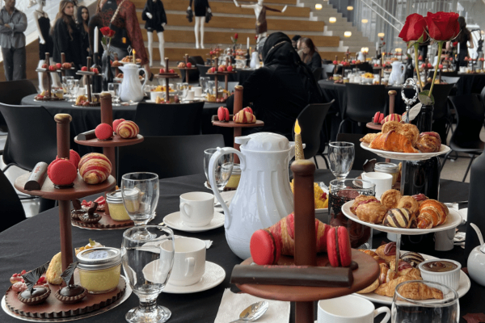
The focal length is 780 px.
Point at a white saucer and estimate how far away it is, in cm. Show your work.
Pixel: (203, 283)
Opposite edges: (164, 292), (225, 271)
Size in pixels = √((225 - 164)² + (292 - 271)²) = 65 px
Physical size ≈ 12.2 cm
Distance from the camera = focal length × physical size / size in pixels = 780 × 12.2 / 65 = 146.4 cm
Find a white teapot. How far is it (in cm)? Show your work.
Pixel: (255, 187)
Opposite edges: (239, 257), (270, 132)
Size in pixels = √((270 - 239)² + (257 - 132)²) = 129 px
Physical size ≈ 24.9 cm
Distance from the camera = focal length × physical size / size in pixels = 780 × 24.9 / 129 = 150.6 cm
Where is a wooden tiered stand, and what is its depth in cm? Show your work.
Pixel: (65, 193)
Opposite edges: (62, 114), (67, 266)
Size in pixels = √((67 - 62)² + (266 - 114)²) = 152 px
Physical size ≈ 27.7 cm
Distance from the camera = focal length × physical size / size in pixels = 780 × 27.7 / 152 = 142.1 cm
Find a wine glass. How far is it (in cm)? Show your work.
Pixel: (140, 197)
Opposite edges: (139, 173), (141, 237)
Size in pixels = √((141 - 139)² + (237 - 173)²) = 64 px
Physical size ≈ 13.9 cm
Distance from the camera = focal length × physical size / size in pixels = 780 × 13.9 / 64 = 169.4 cm
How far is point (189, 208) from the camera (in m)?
1.768
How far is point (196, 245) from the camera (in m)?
1.483
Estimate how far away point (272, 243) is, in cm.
104.0
